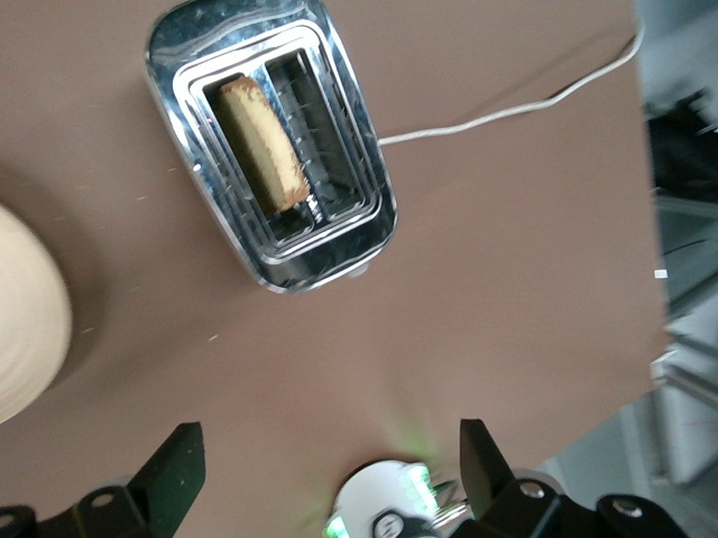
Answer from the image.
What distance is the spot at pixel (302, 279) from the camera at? The depth is 394 millimeters.
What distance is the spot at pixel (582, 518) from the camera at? The depth is 100 millimeters.
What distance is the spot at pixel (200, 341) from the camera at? The depth is 560 millimeters.
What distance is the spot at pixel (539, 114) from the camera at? The depth is 631 millimeters.
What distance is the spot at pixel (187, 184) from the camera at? The depth is 503 millimeters.
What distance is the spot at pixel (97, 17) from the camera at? The depth is 431 millimeters.
